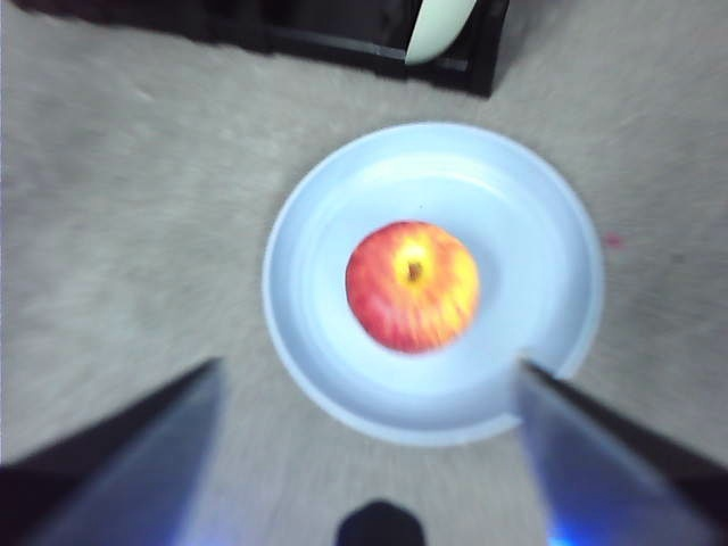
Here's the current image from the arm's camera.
Operator: how far is the hand from the blue plate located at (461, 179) at the finger tips
Robot: 235 mm
Operator: The apple sideways from the fingers: how far?
Robot: 21 mm right
Operator: How much approach distance remains between the fingertips and the apple?
Robot: 123 mm
